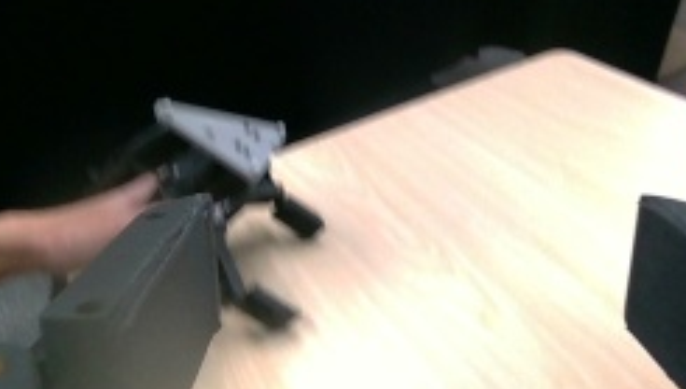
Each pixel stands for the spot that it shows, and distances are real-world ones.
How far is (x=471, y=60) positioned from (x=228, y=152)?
5.546 ft

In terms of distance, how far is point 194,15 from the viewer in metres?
1.357

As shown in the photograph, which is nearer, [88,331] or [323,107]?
[88,331]

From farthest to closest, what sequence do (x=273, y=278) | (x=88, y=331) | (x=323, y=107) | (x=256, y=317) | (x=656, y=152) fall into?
(x=323, y=107)
(x=656, y=152)
(x=273, y=278)
(x=256, y=317)
(x=88, y=331)

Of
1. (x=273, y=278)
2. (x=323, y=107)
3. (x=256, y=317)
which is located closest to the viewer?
(x=256, y=317)

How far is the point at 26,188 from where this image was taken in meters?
1.349

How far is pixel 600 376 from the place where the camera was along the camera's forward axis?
364mm

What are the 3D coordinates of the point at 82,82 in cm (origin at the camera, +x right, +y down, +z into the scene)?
(-54.6, -23.6, 130.0)

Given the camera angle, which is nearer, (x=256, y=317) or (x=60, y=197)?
(x=256, y=317)

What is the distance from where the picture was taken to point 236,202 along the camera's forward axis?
0.442 m

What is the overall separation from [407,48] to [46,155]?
976 millimetres

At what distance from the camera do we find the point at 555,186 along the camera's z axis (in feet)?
1.716

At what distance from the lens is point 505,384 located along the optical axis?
368 mm

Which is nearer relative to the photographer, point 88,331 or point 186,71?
point 88,331

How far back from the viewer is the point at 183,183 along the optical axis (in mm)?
394

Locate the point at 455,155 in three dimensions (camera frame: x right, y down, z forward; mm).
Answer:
(108, -38, 582)

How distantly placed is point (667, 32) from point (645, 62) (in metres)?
0.108

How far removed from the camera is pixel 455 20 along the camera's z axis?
5.827ft

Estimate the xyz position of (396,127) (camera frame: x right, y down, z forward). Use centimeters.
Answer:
(5.6, -7.0, 63.6)

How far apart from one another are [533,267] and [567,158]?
15.7 centimetres

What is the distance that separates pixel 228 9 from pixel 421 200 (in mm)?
1018

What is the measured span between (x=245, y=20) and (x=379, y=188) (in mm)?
998

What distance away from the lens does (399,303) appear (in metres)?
0.434
